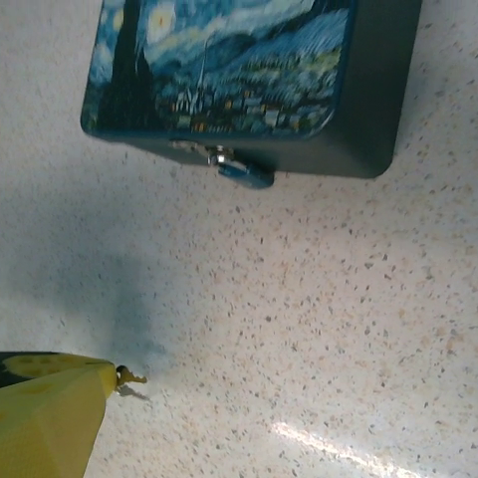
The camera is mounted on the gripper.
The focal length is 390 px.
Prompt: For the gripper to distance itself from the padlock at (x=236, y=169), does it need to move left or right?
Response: Right.

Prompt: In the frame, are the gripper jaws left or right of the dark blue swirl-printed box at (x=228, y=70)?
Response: Right.

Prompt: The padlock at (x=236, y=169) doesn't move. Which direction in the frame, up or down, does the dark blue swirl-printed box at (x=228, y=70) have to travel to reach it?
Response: Down.

